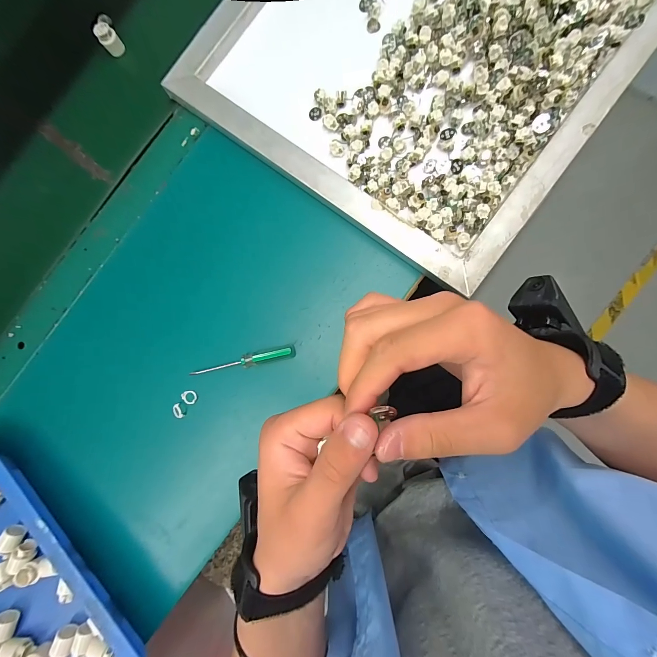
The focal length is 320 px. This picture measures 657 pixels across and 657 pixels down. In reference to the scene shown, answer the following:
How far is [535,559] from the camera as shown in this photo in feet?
0.614

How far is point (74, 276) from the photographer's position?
1.250 feet

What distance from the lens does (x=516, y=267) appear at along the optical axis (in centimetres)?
130.5

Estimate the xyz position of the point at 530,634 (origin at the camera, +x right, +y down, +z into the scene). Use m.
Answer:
(0.115, 0.173, 0.175)

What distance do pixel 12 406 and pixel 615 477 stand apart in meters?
0.604

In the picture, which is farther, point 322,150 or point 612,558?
point 322,150

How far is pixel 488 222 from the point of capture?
12.67 inches

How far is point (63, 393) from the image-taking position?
386 mm

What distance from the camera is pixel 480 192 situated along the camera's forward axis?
326 millimetres

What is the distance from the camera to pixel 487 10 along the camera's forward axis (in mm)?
332

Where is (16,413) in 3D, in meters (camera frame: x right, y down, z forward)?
(-0.366, 0.101, 0.377)

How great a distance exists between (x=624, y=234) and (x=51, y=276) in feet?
5.353

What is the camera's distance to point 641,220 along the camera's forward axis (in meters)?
1.111

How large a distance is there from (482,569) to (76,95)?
652 mm

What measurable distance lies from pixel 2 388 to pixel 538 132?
664mm

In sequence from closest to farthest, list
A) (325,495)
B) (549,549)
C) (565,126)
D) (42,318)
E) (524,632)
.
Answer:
(325,495), (524,632), (549,549), (565,126), (42,318)

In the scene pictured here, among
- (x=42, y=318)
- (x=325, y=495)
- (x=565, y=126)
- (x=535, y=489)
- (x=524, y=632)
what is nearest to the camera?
(x=325, y=495)

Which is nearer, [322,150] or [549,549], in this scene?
[549,549]

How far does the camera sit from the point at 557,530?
232 millimetres

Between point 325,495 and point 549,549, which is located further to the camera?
point 549,549

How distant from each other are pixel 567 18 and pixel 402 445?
1.497 feet

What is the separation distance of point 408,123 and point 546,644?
0.436 m

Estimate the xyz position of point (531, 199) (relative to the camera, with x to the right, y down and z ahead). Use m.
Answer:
(0.205, -0.129, 0.315)
